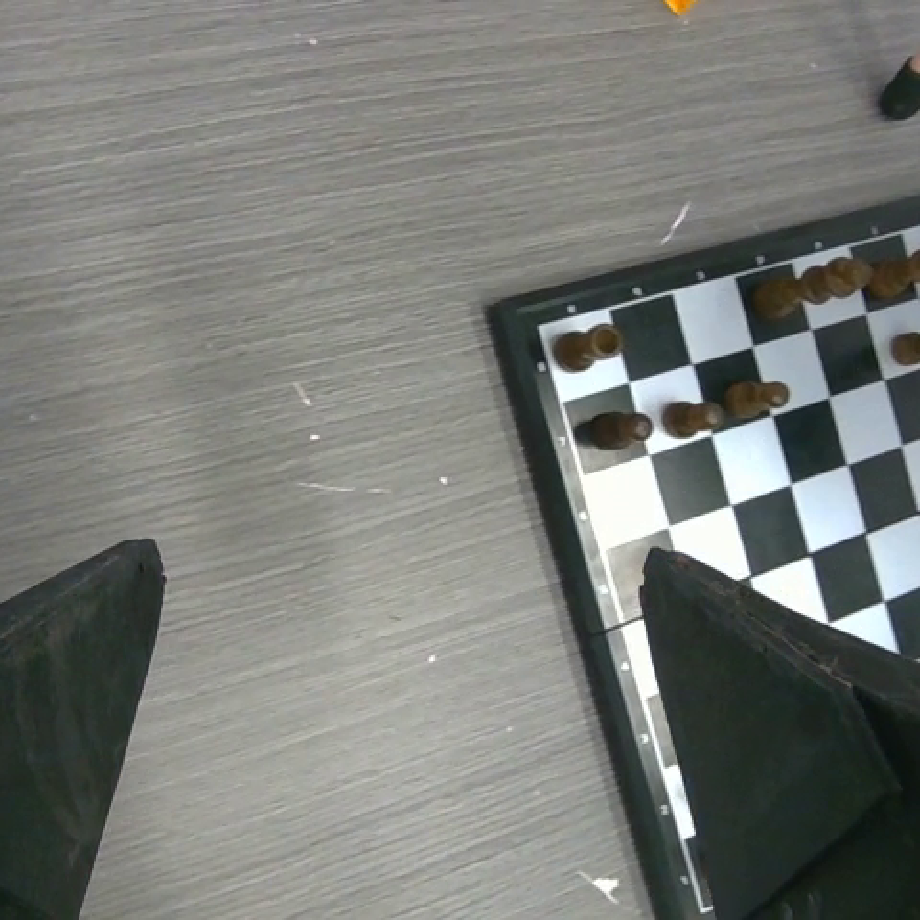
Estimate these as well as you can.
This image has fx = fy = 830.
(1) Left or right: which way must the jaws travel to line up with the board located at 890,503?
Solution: right
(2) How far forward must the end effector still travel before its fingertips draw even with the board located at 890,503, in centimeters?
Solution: 14.5
